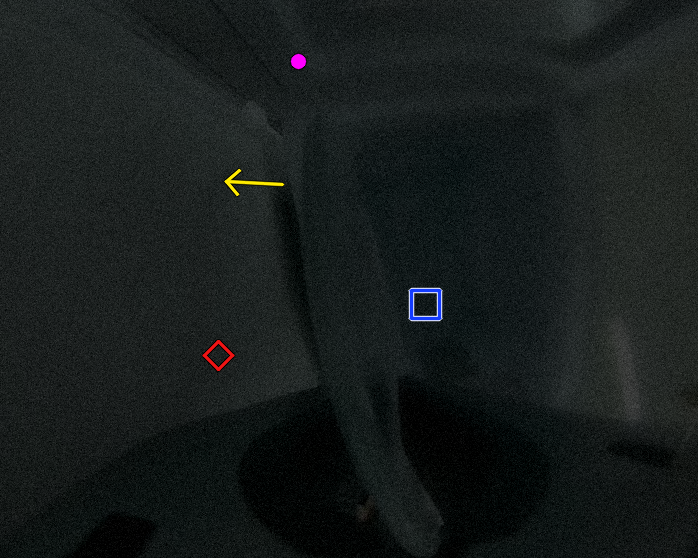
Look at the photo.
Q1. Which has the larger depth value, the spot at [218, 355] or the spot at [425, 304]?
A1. The spot at [425, 304] is more distant.

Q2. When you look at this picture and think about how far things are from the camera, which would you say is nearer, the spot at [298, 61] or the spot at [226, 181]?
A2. The spot at [298, 61].

